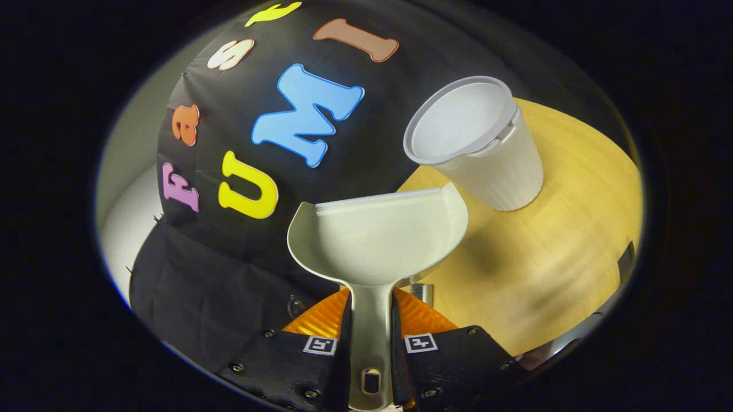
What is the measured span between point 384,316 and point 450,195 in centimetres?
15.2

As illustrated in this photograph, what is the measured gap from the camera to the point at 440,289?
1.230 ft

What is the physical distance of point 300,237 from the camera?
0.659 ft

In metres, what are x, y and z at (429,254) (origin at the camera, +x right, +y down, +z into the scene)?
(0.066, 0.033, 0.172)

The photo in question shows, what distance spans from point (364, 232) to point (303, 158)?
0.449m

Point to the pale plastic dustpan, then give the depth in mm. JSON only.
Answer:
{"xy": [378, 237], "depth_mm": 196}

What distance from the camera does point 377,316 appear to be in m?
0.104

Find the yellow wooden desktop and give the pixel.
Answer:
(550, 252)

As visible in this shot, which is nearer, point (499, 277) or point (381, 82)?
point (499, 277)

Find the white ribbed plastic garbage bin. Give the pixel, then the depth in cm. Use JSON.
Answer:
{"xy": [478, 152], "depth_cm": 24.9}

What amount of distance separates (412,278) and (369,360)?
75 millimetres

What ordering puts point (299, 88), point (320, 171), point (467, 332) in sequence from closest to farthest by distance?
point (467, 332), point (299, 88), point (320, 171)

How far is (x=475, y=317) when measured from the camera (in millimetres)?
276

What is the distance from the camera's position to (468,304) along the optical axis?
0.302 meters

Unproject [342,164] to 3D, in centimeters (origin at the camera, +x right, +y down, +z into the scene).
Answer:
(-6.1, -21.1, 56.3)

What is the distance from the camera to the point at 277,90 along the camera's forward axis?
0.376 meters

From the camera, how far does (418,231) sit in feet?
0.615

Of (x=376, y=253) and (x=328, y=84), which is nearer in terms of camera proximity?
(x=376, y=253)

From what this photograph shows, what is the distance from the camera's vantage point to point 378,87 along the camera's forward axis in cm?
40.0

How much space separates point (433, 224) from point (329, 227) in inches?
4.59
